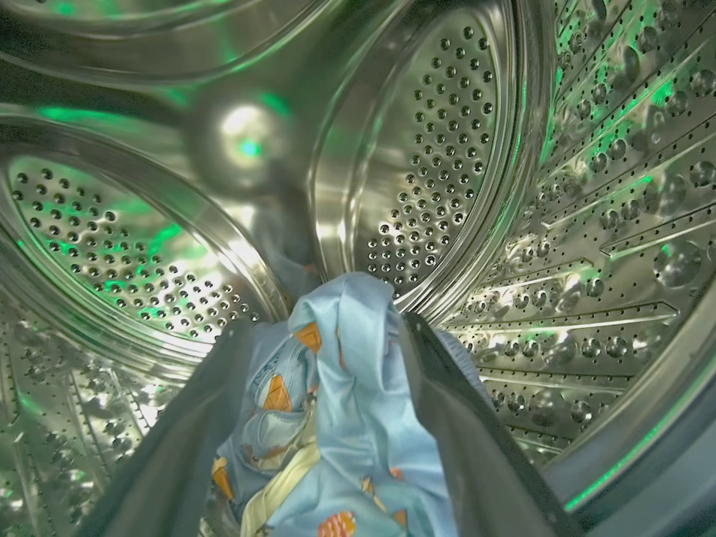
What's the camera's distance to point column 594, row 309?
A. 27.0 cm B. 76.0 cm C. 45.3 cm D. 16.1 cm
A. 27.0 cm
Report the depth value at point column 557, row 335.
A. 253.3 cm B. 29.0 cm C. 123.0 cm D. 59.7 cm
B. 29.0 cm
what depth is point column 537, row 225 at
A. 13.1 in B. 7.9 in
A. 13.1 in
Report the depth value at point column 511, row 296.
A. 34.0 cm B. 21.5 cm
A. 34.0 cm
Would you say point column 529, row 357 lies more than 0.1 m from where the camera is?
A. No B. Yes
B. Yes
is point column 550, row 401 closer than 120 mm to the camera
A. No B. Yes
A. No
